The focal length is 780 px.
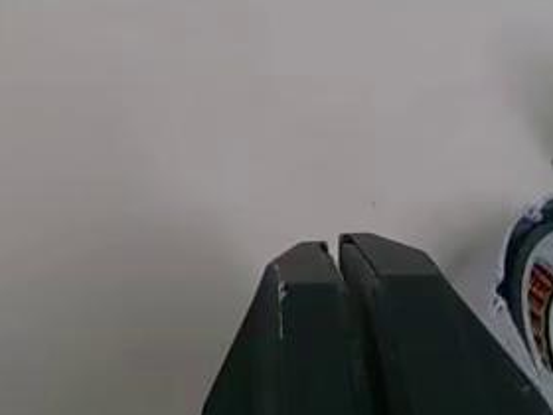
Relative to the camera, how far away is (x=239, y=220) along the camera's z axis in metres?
0.16

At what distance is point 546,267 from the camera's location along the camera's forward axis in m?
0.17

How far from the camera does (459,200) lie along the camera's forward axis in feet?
0.62

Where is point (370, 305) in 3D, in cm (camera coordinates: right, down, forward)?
(0.9, 0.9, 7.7)

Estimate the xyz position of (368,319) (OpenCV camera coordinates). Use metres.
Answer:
(0.009, 0.011, 0.076)

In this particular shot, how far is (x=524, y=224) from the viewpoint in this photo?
0.17 m

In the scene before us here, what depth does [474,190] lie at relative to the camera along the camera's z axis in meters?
0.19

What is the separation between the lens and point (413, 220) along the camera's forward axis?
179 millimetres

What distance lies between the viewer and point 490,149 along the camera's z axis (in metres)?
0.20

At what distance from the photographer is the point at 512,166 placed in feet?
0.67

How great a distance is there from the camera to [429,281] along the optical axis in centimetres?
7.9
